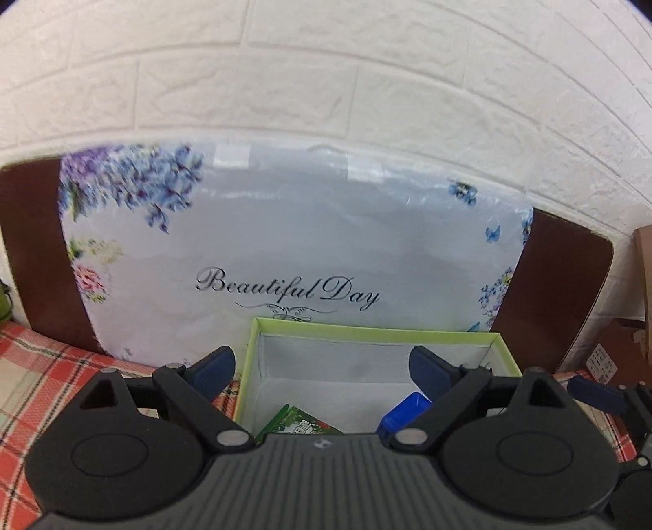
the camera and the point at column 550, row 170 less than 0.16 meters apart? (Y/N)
N.
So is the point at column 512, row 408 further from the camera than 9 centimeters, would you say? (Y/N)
N.
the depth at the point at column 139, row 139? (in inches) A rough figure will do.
Close to 9 inches.
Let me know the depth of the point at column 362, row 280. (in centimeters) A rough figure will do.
The camera is 28 centimeters from the point at column 362, row 280.
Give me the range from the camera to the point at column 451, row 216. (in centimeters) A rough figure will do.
Estimated at 25 centimeters.
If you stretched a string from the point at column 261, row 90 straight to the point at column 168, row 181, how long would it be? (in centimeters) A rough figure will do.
They're about 11 centimeters apart.
